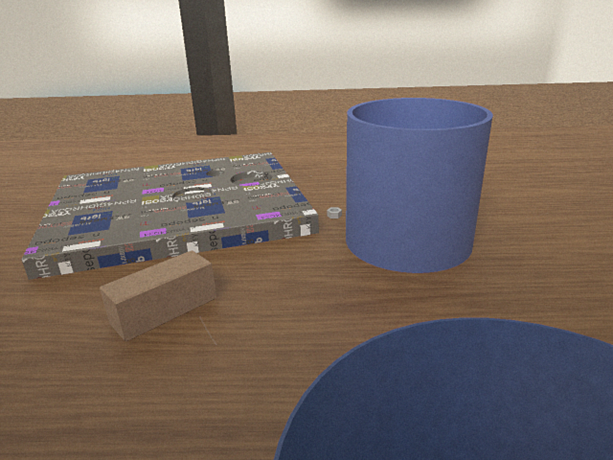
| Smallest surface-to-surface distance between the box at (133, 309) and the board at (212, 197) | 40 millimetres |
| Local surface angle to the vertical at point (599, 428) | 29° |
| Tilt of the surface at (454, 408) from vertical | 30° |
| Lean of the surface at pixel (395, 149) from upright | 0° |
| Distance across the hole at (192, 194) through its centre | 32 millimetres |
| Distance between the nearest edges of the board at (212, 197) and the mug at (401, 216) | 20 millimetres |
